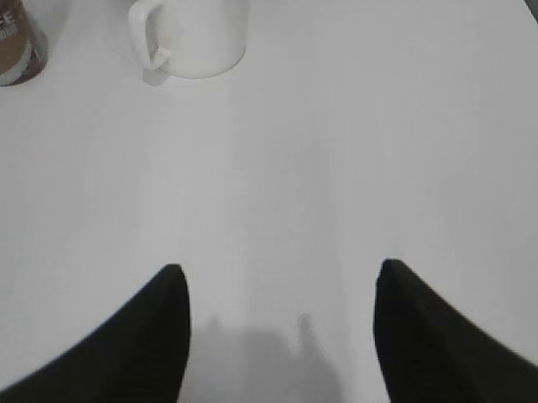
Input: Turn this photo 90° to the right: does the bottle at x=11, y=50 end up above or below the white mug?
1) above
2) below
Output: 1
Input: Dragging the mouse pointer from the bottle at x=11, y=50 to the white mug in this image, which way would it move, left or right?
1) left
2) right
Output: 2
